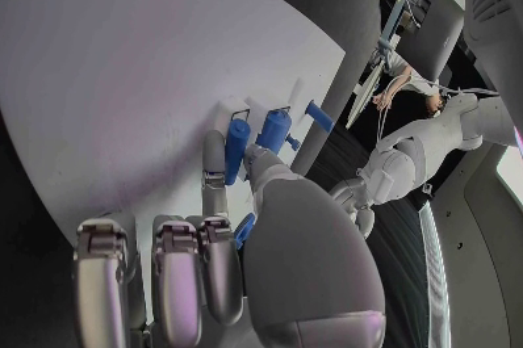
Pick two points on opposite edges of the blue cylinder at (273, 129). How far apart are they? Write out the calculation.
Real size ~ 2.2 cm
Opposite edges: (264, 125), (287, 135)
Size in the image = sqrt((287 - 264)**2 + (135 - 125)**2) = 25 px
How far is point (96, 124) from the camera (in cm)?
6.2
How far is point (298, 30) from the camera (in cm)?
12.8
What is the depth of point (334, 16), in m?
0.154
